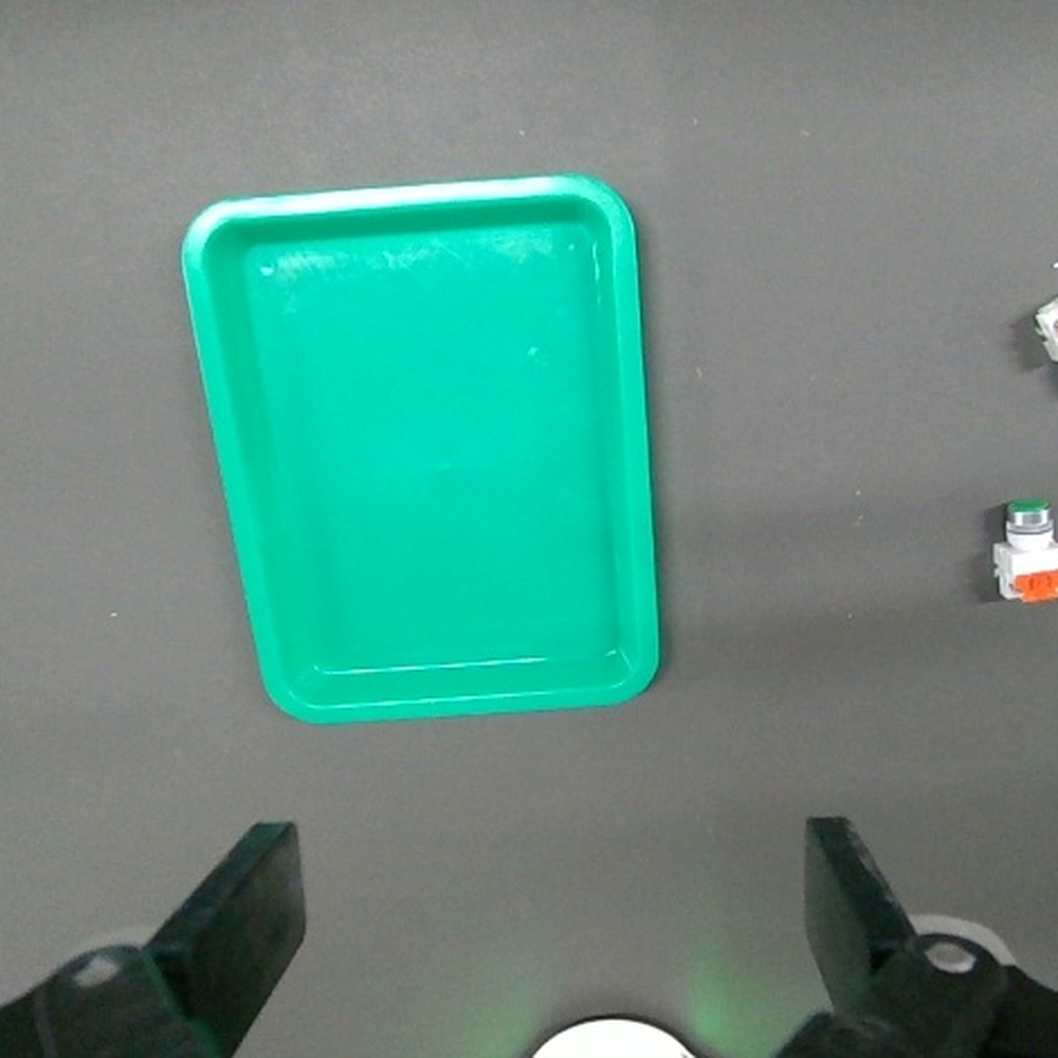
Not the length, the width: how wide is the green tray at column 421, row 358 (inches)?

10.3 inches

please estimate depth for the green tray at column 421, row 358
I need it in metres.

0.543 metres

